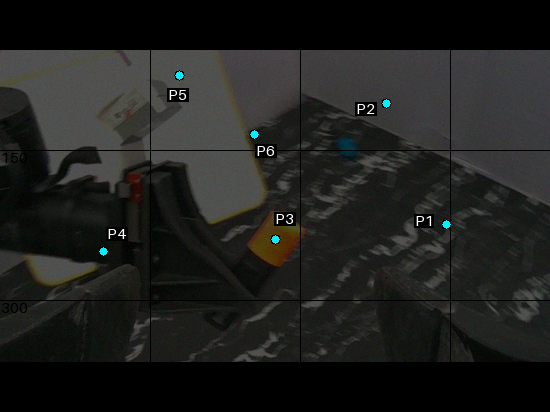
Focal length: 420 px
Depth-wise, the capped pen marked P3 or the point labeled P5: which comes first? The capped pen marked P3 is closer.
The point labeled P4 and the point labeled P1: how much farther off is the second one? Depth difference is 30.7 centimeters.
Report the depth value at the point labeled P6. Somewhere near 83.3 centimeters.
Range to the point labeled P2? That's 76.4 centimeters.
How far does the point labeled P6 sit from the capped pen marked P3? The distance is about 56.6 centimeters.
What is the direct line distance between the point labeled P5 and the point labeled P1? Around 43.7 centimeters, point to point.
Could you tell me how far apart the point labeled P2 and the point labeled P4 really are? Roughly 61.1 centimeters in a straight line.
